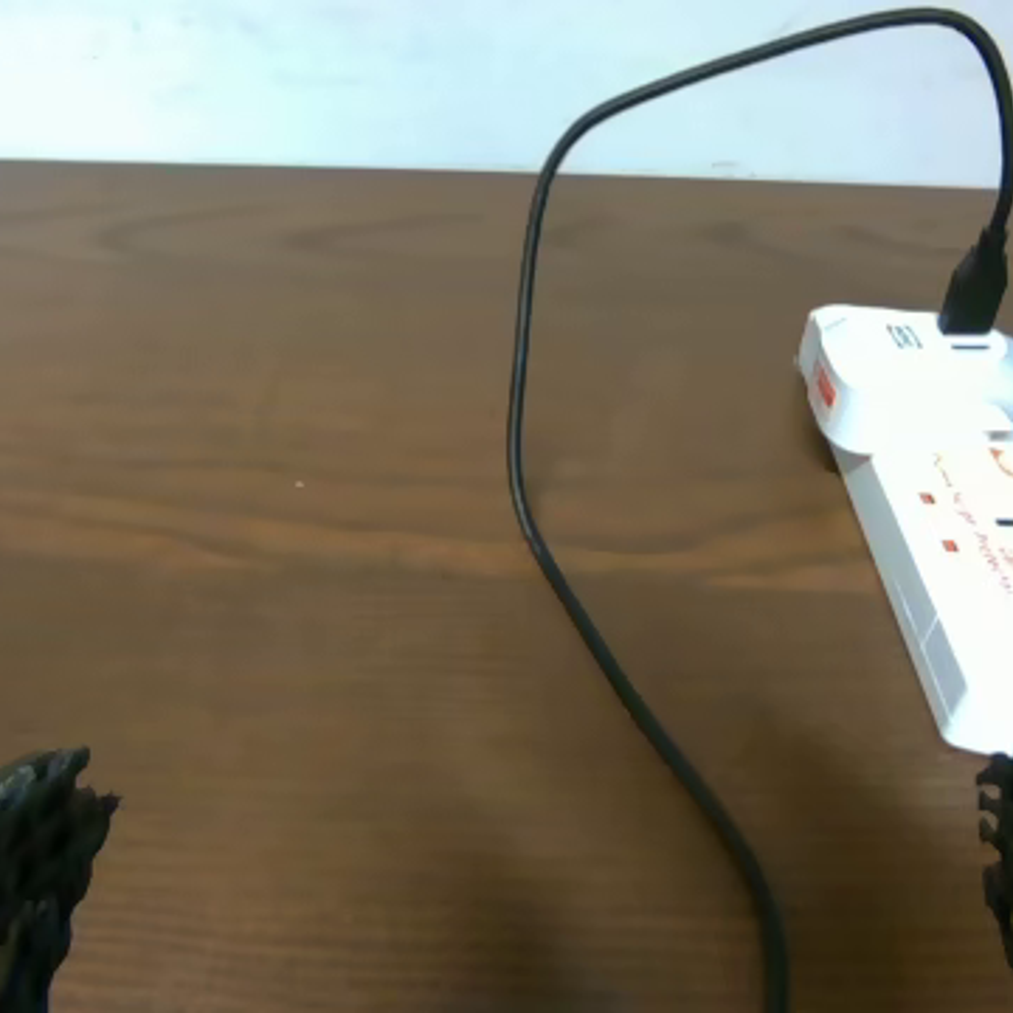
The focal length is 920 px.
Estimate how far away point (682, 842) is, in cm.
22.7
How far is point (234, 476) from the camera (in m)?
0.34
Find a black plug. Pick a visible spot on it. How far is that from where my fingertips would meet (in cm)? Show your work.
Where the fingertips would meet: at (521, 837), depth ≈ 9.5 cm
Black plug: at (977, 279), depth ≈ 29.9 cm
Forward = object depth - fingertip depth = 29.9 - 9.5 = 20.4 cm
Right of the fingertips ≈ 15.0 cm
Down from the fingertips ≈ -10.8 cm
Distance = √(forward² + right² + down²) = √(20.4² + 15.0² + (-10.8)²) = 27.5 cm
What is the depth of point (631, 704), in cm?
25.7
